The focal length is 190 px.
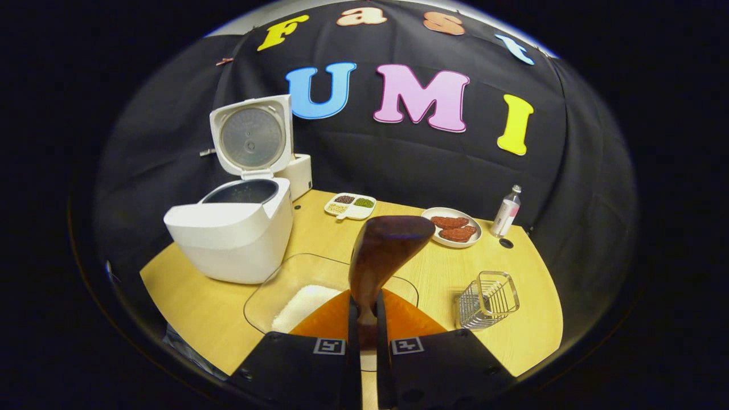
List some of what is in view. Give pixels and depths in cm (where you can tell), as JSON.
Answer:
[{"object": "wire chopstick holder", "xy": [488, 299]}, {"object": "clear container", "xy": [319, 296]}, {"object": "wooden spoon", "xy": [382, 255], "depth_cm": 8.1}]

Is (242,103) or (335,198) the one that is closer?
(242,103)

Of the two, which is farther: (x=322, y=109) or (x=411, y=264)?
(x=322, y=109)

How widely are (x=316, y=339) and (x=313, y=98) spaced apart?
0.853 meters

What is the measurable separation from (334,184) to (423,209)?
1.375 ft

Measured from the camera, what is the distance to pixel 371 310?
10.4cm

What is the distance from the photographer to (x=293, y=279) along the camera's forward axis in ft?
0.975

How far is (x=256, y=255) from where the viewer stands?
10.07 inches

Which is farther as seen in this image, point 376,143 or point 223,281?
point 376,143

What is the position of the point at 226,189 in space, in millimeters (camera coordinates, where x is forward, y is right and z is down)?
(378, -366, -57)

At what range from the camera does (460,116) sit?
1.766 feet

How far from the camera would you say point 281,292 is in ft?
0.858

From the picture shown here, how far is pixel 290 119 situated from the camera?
1.237 ft

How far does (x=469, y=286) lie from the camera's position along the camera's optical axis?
0.255m

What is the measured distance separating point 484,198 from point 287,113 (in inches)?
31.35

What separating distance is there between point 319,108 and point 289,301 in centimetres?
77.4

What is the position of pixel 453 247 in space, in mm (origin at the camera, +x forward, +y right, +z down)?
(441, 235, 119)

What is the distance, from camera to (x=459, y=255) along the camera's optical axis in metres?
0.410
